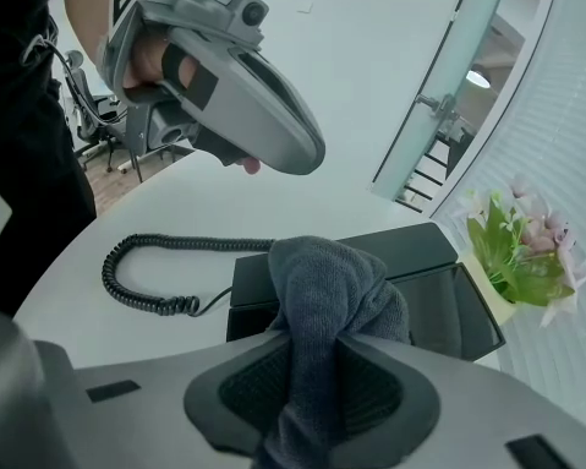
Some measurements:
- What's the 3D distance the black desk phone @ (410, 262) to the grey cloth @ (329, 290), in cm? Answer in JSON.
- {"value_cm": 7.5}
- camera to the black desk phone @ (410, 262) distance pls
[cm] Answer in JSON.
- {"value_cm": 12.5}
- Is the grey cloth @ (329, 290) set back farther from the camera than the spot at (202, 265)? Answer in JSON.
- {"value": false}
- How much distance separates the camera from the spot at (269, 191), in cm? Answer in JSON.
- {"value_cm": 29.3}
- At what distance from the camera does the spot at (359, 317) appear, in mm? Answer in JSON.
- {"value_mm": 103}
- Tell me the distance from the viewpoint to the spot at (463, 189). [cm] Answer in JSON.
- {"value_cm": 37.6}
